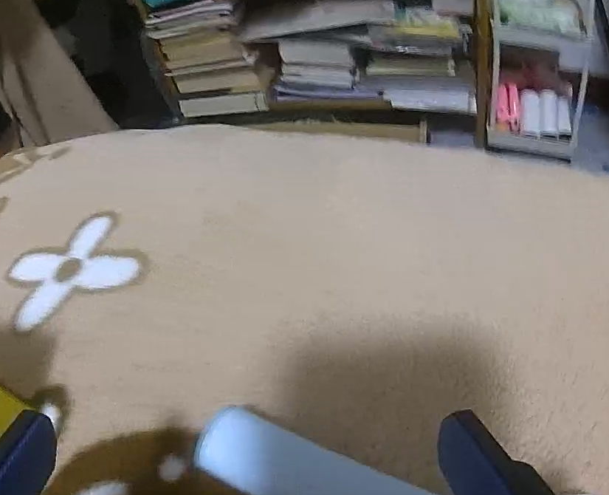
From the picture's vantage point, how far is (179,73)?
915 millimetres

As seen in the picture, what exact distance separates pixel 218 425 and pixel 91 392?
7.8 cm

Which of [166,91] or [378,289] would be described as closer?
[378,289]

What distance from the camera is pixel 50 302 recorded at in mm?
233

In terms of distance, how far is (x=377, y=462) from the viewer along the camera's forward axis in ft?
0.510

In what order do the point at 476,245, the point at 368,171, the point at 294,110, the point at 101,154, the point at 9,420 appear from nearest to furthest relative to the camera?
1. the point at 9,420
2. the point at 476,245
3. the point at 368,171
4. the point at 101,154
5. the point at 294,110

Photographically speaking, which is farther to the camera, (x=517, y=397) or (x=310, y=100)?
(x=310, y=100)

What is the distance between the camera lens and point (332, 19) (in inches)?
31.94

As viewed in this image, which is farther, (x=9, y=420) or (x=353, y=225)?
(x=353, y=225)

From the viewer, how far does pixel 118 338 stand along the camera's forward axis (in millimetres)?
208

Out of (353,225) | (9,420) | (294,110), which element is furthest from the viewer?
(294,110)

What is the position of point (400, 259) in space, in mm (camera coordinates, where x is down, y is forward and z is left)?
(6, 220, -47)

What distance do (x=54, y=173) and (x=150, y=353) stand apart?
0.232 metres

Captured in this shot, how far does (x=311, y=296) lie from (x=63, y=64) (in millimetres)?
905

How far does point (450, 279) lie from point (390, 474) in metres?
0.095

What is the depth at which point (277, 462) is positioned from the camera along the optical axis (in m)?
0.141

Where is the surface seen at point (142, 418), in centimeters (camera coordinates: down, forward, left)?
(7.4, 17.8, 6.9)

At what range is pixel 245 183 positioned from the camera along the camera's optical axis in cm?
27.9

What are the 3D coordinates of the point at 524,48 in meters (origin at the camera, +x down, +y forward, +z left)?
(-0.448, 0.871, -0.503)

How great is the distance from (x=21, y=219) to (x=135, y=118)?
2.639 feet

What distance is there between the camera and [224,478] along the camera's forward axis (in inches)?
5.72

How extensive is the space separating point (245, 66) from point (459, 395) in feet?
2.826

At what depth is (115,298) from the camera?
0.227m
